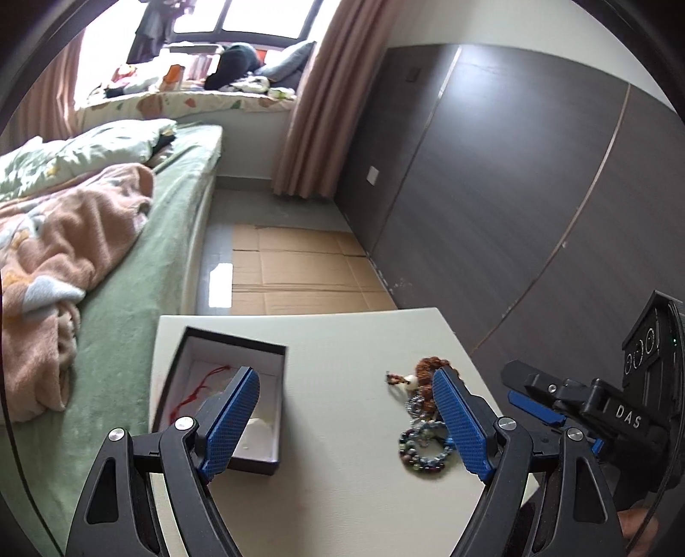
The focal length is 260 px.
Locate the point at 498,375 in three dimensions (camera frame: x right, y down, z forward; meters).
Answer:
(0.455, 0.229, 0.663)

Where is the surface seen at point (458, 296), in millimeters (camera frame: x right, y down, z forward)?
(379, -7, 823)

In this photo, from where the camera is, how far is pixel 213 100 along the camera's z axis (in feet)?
3.450

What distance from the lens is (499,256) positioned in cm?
66.8

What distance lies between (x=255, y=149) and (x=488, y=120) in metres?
1.316

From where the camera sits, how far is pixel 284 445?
223mm

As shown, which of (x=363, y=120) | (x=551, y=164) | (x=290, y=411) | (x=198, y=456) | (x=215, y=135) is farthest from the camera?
(x=363, y=120)

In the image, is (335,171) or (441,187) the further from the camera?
(335,171)

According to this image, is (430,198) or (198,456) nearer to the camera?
(198,456)

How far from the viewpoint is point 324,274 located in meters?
1.162

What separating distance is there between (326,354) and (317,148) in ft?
4.628

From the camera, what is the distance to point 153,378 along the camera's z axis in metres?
0.217

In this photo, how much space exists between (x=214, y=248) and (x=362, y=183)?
0.880 meters

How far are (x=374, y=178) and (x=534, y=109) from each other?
915mm

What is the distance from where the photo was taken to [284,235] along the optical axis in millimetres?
1296

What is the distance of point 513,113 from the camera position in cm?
53.4

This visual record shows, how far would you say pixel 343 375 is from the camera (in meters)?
0.307
